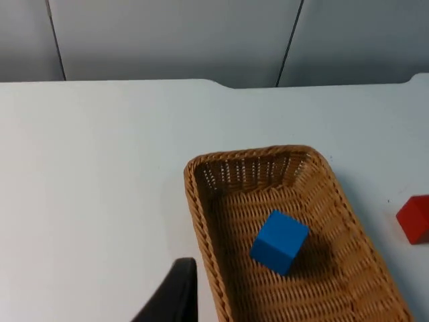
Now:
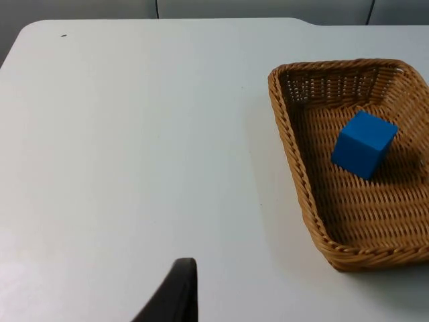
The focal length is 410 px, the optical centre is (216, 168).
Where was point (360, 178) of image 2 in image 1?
[277, 274]
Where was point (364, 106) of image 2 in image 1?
[278, 188]
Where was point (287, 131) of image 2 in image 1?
[205, 240]
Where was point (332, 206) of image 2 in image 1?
[252, 311]
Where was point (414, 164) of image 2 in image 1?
[325, 253]
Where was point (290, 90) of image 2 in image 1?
[207, 178]
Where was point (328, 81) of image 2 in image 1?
[243, 168]
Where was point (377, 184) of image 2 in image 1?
[293, 278]
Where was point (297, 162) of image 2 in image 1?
[217, 279]
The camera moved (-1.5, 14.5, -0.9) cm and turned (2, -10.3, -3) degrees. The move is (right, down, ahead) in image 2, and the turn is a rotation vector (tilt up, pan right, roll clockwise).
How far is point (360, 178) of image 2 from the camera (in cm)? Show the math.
Match in image 1: (277, 274)
Lens distortion: small
With the camera's turn undone = (277, 274) rotated by (-2, 10.3, 3) degrees = (350, 300)
Parallax in y = 300 - 178 = 122 px
Pixels from centre = 300 - 168 = 132 px
Depth = (focal length × move down - pixels from centre × move ahead) / parallax = (410 × 14.5 - 132 × (-0.9)) / 122 = (5945 - (-118.8)) / 122 = 6063.8 / 122 = 49.7 cm
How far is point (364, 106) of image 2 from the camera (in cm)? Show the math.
Match in image 1: (278, 188)
Lens distortion: small
With the camera's turn undone = (278, 188) rotated by (-2, 10.3, 3) degrees = (355, 209)
Parallax in y = 209 - 106 = 103 px
Pixels from centre = 209 - 168 = 41 px
Depth = (focal length × move down - pixels from centre × move ahead) / parallax = (410 × 14.5 - 41 × (-0.9)) / 103 = (5945 - (-36.9)) / 103 = 5981.9 / 103 = 58.1 cm
